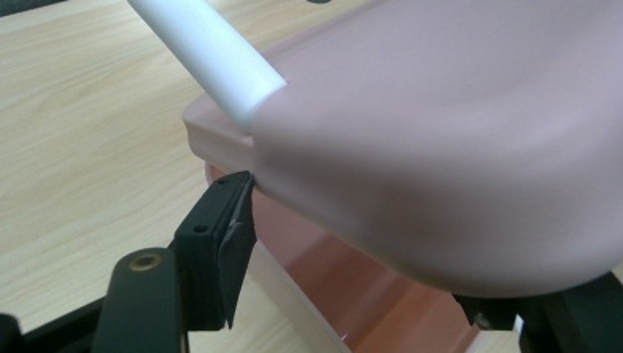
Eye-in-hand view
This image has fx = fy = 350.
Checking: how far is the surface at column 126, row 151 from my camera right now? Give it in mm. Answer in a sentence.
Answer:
The camera sees the surface at column 126, row 151 at a depth of 292 mm.
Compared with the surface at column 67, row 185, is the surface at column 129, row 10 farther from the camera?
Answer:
Yes.
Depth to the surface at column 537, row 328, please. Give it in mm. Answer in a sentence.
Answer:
Measured from the camera, the surface at column 537, row 328 is 66 mm away.
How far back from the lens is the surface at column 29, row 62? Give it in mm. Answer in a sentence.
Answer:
In this image, the depth of the surface at column 29, row 62 is roughly 304 mm.
